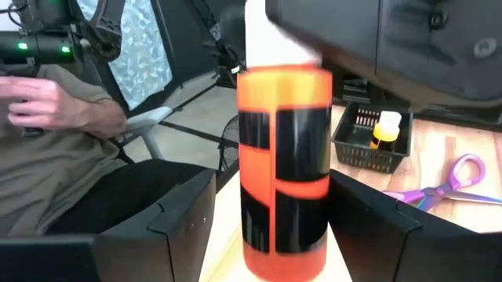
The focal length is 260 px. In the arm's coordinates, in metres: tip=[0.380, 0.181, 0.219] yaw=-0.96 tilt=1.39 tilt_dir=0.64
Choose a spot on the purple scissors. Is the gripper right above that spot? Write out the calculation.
Purple scissors: pixel (445, 187)
Going straight down, the gripper lands at: (275, 182)
Offset right in the image ~ 0.244 m
Offset up in the image ~ 0.195 m
Image right, in the arm's axes = (cos(yaw), sin(yaw)) = (cos(-0.96), sin(-0.96)) = (0.574, -0.819)
Image up, in the arm's axes = (-sin(yaw), cos(yaw)) = (0.819, 0.574)
Move = offset right * image right + offset up * image up = 0.244 * (0.574, -0.819) + 0.195 * (0.819, 0.574) = (0.300, -0.088) m
Goal = tip + move = (0.380, 0.181) + (0.300, -0.088) = (0.680, 0.093) m
Length of the move = sqrt(0.300**2 + (-0.088)**2) = 0.313 m
Lined up (within 0.02 m)? 0.313 >= 0.02, so no
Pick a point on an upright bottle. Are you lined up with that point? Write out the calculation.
Upright bottle: pixel (284, 168)
Going straight down, the gripper lands at: (275, 182)
Offset right in the image ~ 0.004 m
Offset up in the image ~ -0.021 m, ignoring height (the point only appears above the landing spot because of the viewpoint)
Image right, in the arm's axes = (cos(yaw), sin(yaw)) = (cos(-0.96), sin(-0.96)) = (0.574, -0.819)
Image up, in the arm's axes = (-sin(yaw), cos(yaw)) = (0.819, 0.574)
Move = offset right * image right + offset up * image up = 0.004 * (0.574, -0.819) + (-0.021) * (0.819, 0.574) = (-0.015, -0.015) m
Goal = tip + move = (0.380, 0.181) + (-0.015, -0.015) = (0.365, 0.166) m
Length of the move = sqrt((-0.015)**2 + (-0.015)**2) = 0.021 m
Lined up (within 0.02 m)? 0.021 >= 0.02, so no
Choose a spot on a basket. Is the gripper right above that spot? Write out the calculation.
Basket: pixel (363, 156)
Going straight down, the gripper lands at: (275, 182)
Offset right in the image ~ 0.144 m
Offset up in the image ~ 0.249 m
Image right, in the arm's axes = (cos(yaw), sin(yaw)) = (cos(-0.96), sin(-0.96)) = (0.574, -0.819)
Image up, in the arm's axes = (-sin(yaw), cos(yaw)) = (0.819, 0.574)
Move = offset right * image right + offset up * image up = 0.144 * (0.574, -0.819) + 0.249 * (0.819, 0.574) = (0.287, 0.025) m
Goal = tip + move = (0.380, 0.181) + (0.287, 0.025) = (0.667, 0.206) m
Length of the move = sqrt(0.287**2 + 0.025**2) = 0.288 m
Lined up (within 0.02 m)? 0.288 >= 0.02, so no
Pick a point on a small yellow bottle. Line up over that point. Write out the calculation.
Small yellow bottle: pixel (384, 129)
Going straight down, the gripper lands at: (275, 182)
Offset right in the image ~ 0.170 m
Offset up in the image ~ 0.246 m
Image right, in the arm's axes = (cos(yaw), sin(yaw)) = (cos(-0.96), sin(-0.96)) = (0.574, -0.819)
Image up, in the arm's axes = (-sin(yaw), cos(yaw)) = (0.819, 0.574)
Move = offset right * image right + offset up * image up = 0.170 * (0.574, -0.819) + 0.246 * (0.819, 0.574) = (0.299, 0.002) m
Goal = tip + move = (0.380, 0.181) + (0.299, 0.002) = (0.679, 0.183) m
Length of the move = sqrt(0.299**2 + 0.002**2) = 0.299 m
Lined up before the move (within 0.02 m)? 0.299 >= 0.02, so no
